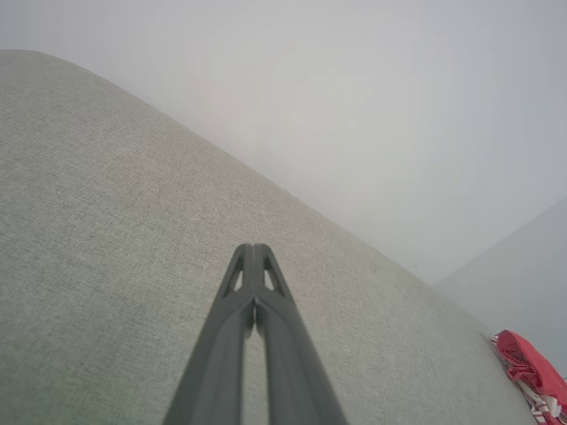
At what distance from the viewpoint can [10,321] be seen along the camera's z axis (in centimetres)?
13.5

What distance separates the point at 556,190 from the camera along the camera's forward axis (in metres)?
0.677

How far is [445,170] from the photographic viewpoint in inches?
25.31

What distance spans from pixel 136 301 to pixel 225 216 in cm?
12.7

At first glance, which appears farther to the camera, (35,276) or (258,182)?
(258,182)

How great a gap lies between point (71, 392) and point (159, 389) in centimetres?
4.4

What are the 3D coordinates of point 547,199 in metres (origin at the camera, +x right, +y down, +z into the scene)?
(0.602, -0.029, 0.691)

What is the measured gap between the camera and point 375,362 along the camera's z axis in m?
0.269

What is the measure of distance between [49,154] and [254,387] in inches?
9.36

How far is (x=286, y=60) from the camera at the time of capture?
504mm

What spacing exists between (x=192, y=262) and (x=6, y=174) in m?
0.147

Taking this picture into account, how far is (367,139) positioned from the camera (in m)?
0.597

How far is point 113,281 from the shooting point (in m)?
0.177

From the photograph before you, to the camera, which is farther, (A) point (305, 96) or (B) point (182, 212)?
(A) point (305, 96)

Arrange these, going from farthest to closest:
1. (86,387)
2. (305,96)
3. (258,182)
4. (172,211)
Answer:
(305,96) > (258,182) > (172,211) > (86,387)

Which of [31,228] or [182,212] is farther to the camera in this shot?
[182,212]

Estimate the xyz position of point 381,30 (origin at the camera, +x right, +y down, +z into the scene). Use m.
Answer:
(0.160, -0.298, 0.472)

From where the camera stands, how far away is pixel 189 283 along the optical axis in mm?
208

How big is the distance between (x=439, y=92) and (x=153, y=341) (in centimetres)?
59.5

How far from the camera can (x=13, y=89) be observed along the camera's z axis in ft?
0.836

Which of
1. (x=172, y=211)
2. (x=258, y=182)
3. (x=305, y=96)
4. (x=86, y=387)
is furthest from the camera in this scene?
(x=305, y=96)

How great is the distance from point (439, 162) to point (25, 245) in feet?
2.253

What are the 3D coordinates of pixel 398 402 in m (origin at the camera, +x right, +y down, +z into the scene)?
(0.095, 0.159, 0.249)
